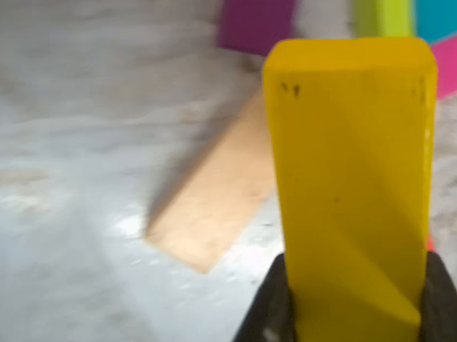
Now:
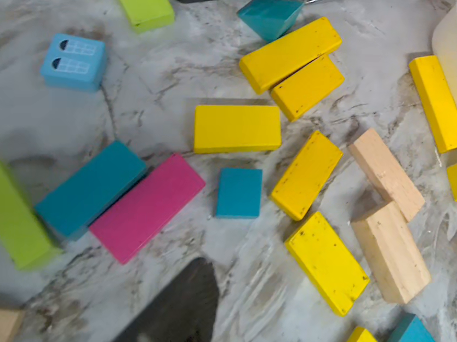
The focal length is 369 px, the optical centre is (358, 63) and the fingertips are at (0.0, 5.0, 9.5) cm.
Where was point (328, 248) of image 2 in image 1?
out of view
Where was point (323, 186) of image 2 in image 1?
out of view
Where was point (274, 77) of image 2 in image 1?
out of view
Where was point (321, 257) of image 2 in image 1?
out of view
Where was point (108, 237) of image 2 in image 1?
[442, 63]
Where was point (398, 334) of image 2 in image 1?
out of view
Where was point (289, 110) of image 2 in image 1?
out of view
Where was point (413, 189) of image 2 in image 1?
out of view
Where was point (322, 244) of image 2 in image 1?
out of view
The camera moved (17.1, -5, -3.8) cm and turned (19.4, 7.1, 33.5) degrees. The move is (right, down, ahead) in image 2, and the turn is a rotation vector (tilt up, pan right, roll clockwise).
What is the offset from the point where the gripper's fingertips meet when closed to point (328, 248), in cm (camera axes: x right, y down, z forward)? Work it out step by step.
In image 1: out of view, so can't triangulate
Depth by eye ≈ 26.1 cm
Right of the camera ≈ -2.1 cm
Down from the camera ≈ 12.2 cm
From the fingertips = (right, down, depth) - fingertips = (-2.1, 12.2, 26.1) - (0.0, 5.0, 9.5) = (-2.1, 7.2, 16.6) cm
Between the fingers? no
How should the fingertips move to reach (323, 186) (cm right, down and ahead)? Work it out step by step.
In image 1: out of view, so can't triangulate
Depth by eye ≈ 27.9 cm
Right of the camera ≈ -2.7 cm
Down from the camera ≈ 8.7 cm
From the fingertips = (right, down, depth) - fingertips = (-2.7, 8.7, 27.9) - (0.0, 5.0, 9.5) = (-2.7, 3.7, 18.4) cm
Between the fingers? no
